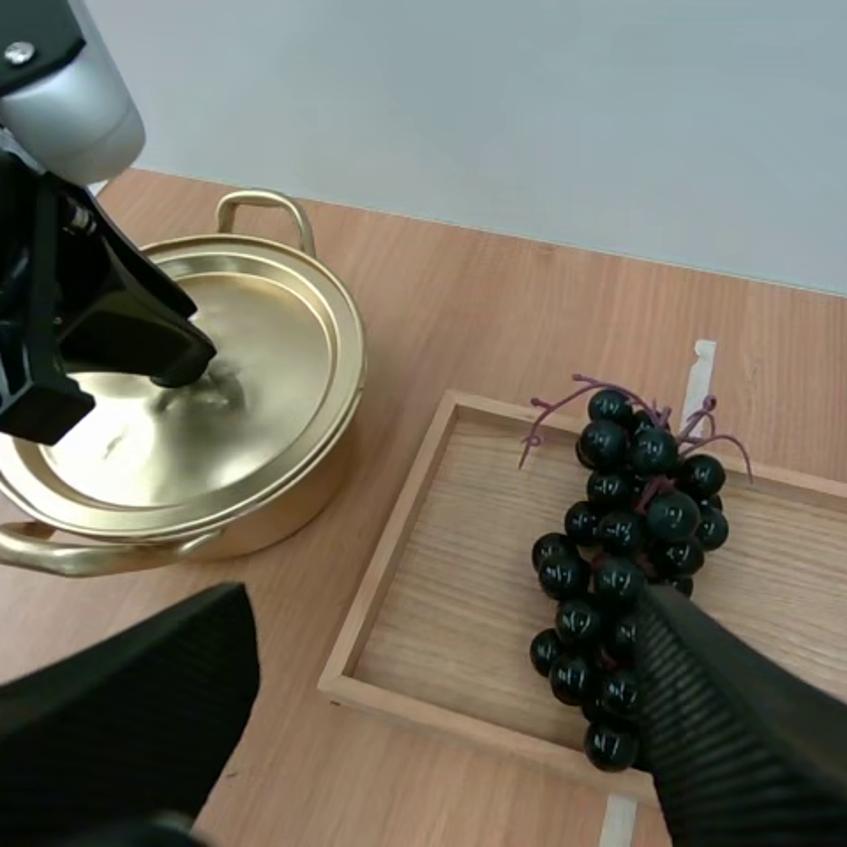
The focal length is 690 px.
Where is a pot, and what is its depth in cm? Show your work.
Position in the image: (212, 468)
Endpoints: (41, 571), (334, 278)
Size in pixels = sqrt((334 - 41)^2 + (571 - 278)^2) = 414 px
Real size ≈ 17.6 cm
Depth = focal length * real size / size in pixels = 690 * 17.6 / 414 = 29.3 cm
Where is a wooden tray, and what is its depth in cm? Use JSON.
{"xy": [840, 581], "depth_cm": 31.7}
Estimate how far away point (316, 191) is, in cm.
47.8
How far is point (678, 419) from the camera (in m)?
0.378
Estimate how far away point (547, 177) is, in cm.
41.3
